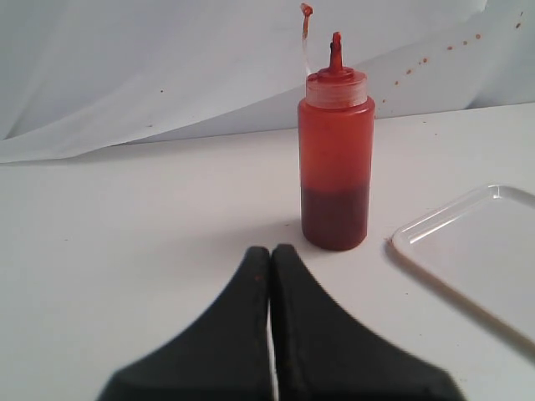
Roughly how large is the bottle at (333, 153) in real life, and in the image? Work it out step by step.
Real size: about 19.3 cm
Endpoints: (327, 249), (341, 42)
Size in the image = sqrt((341 - 327)^2 + (249 - 42)^2) = 207 px
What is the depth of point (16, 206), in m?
0.52
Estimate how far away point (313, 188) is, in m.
0.39
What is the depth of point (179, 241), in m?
0.44
